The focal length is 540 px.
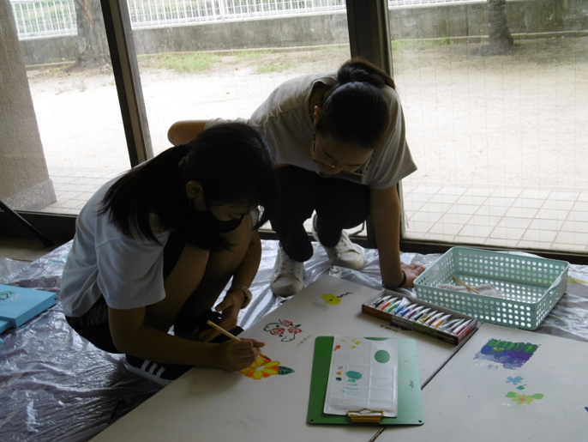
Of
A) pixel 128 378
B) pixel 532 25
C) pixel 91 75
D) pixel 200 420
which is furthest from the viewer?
pixel 91 75

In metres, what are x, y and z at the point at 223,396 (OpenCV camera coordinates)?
(-0.15, 0.37, 1.13)

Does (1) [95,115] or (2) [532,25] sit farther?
(1) [95,115]

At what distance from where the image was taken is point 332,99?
1280 millimetres

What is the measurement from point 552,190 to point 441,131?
44 cm

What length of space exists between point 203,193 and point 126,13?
1.60 meters

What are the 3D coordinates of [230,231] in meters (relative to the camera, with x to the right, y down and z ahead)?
(-0.14, 0.02, 1.21)

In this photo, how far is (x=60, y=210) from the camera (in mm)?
2748

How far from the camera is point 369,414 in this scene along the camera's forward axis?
1021 millimetres

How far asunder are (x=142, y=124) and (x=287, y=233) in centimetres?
101

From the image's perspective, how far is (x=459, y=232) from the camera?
82.5 inches

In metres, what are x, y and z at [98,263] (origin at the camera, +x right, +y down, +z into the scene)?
(-0.41, 0.09, 1.13)

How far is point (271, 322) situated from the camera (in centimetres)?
140

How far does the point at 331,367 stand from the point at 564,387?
469 mm

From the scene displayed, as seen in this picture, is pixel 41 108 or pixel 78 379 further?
pixel 41 108

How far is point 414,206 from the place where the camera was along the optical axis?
7.02 feet

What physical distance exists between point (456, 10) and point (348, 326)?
117 cm

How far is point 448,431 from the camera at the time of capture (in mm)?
975

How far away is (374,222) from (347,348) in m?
0.58

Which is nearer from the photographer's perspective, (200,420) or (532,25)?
(200,420)

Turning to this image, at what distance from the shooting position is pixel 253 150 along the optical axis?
1.01 m

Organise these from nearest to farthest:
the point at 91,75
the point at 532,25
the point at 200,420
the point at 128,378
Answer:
the point at 200,420 → the point at 128,378 → the point at 532,25 → the point at 91,75

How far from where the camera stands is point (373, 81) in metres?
1.38
